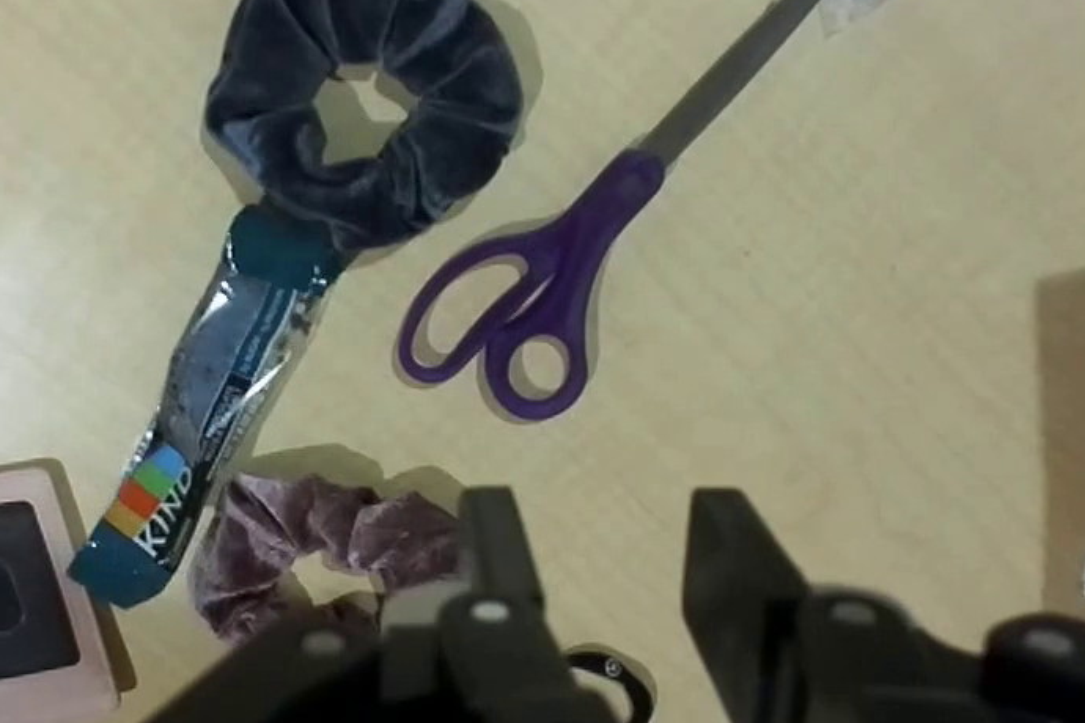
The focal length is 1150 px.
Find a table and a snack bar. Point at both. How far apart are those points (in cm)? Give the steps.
Table: at (18, 253), depth ≈ 41.4 cm
Snack bar: at (219, 373), depth ≈ 41.8 cm
Gap across the image ≈ 8.3 cm
Depth gap = 41.8 − 41.4 = 0.4 cm
Straight-line distance = √(gap across the image² + depth gap²) = √(8.3² + 0.4²) = 8.3 cm
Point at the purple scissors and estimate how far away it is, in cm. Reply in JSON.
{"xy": [617, 198], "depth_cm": 39.8}
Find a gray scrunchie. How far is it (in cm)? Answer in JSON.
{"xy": [466, 93], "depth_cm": 37.9}
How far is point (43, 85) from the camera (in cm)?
39.1
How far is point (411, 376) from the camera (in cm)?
42.7
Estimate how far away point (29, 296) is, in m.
0.420
